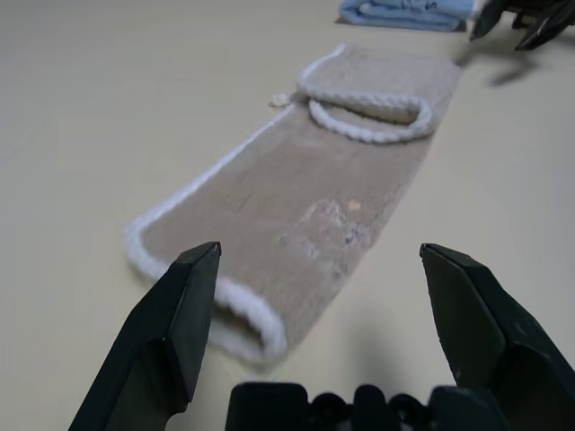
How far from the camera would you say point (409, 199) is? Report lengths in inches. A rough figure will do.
9 inches.
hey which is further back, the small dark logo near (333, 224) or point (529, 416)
The small dark logo near (333, 224).
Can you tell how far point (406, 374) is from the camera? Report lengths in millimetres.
155 millimetres.
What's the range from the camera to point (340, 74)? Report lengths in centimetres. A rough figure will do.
31 centimetres.
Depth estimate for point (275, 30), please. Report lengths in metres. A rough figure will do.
0.50 metres.
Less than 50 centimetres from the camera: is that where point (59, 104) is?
Yep.
